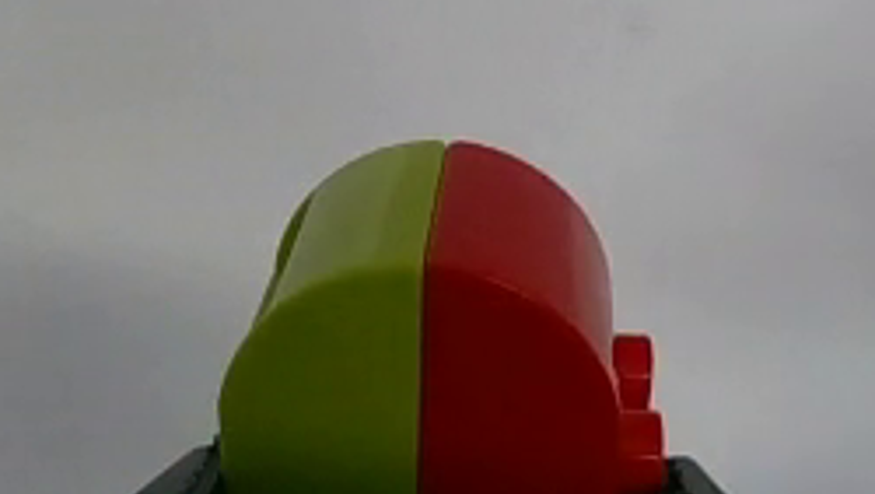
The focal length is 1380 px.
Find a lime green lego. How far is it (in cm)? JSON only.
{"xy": [327, 373], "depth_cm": 12.6}
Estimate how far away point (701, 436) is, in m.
0.50
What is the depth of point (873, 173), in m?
0.55
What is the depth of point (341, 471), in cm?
13.0
